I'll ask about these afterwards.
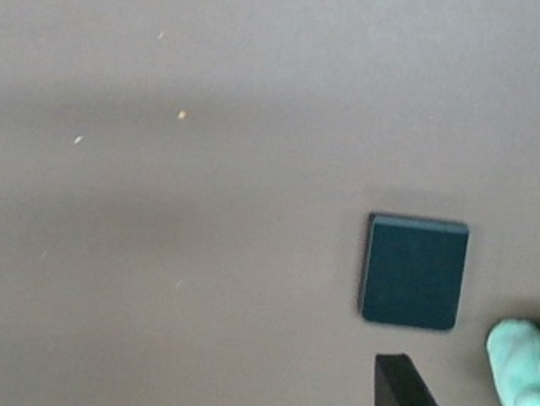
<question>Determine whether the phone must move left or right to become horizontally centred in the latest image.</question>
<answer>left</answer>
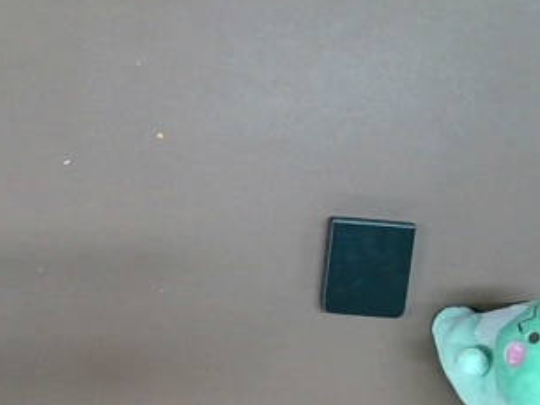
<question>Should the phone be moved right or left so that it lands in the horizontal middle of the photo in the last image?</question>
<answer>left</answer>
